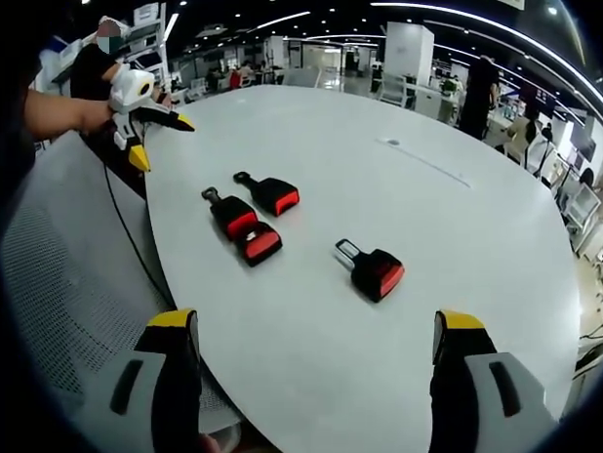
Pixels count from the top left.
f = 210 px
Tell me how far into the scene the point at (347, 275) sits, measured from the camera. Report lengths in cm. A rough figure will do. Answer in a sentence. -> The point at (347, 275) appears at a camera distance of 24 centimetres.
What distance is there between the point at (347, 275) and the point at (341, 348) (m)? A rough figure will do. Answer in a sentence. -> The 3D distance between the point at (347, 275) and the point at (341, 348) comes to 0.09 metres.
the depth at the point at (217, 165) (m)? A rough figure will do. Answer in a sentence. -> The distance between the lens and the point at (217, 165) is 0.45 metres.
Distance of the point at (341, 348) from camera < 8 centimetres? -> No.
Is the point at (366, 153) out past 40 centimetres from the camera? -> Yes.
